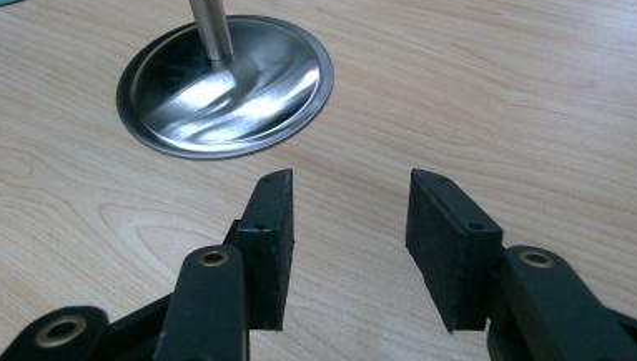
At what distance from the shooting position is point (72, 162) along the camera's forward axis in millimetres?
213

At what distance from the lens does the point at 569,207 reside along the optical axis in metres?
0.190

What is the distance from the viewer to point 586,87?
24.2 cm

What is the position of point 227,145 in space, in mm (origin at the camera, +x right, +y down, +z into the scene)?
(-54, -21, 215)

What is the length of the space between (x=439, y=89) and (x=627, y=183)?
0.390ft

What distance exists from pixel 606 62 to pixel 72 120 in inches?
14.60

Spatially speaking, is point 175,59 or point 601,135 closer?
point 601,135

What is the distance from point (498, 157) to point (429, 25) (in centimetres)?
13.3

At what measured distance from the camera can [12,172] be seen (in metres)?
0.209

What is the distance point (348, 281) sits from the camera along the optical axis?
6.70 inches

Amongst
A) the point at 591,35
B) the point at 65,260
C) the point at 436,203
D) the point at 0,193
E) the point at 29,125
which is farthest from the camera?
the point at 591,35

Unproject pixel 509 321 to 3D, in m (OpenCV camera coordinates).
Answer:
(0.035, 0.026, 0.067)

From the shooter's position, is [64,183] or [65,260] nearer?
[65,260]

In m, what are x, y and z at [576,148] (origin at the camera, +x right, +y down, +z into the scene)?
(0.154, -0.019, 0.213)

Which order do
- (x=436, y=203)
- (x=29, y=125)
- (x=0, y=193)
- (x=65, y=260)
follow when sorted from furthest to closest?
(x=29, y=125) → (x=0, y=193) → (x=65, y=260) → (x=436, y=203)

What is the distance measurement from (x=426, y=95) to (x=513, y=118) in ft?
0.182

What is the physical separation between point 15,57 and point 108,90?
9.2 cm

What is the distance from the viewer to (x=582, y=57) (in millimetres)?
260

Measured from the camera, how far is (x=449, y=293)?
78mm

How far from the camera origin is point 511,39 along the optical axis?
0.273 metres

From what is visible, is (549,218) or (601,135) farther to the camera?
(601,135)

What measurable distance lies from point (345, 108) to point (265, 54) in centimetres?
7.4

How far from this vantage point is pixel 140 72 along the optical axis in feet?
0.803
